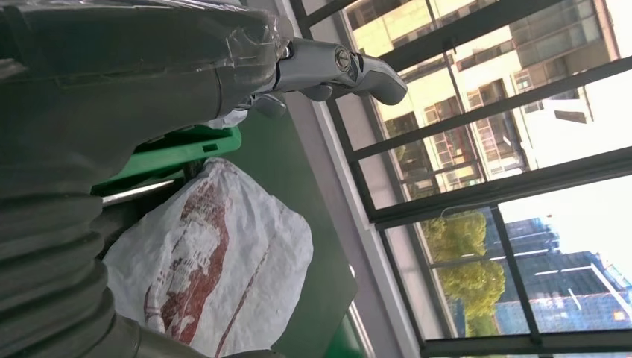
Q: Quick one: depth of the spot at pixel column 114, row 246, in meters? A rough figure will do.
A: Approx. 0.27 m
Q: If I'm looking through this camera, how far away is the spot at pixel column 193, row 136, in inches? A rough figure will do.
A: Approx. 14 in
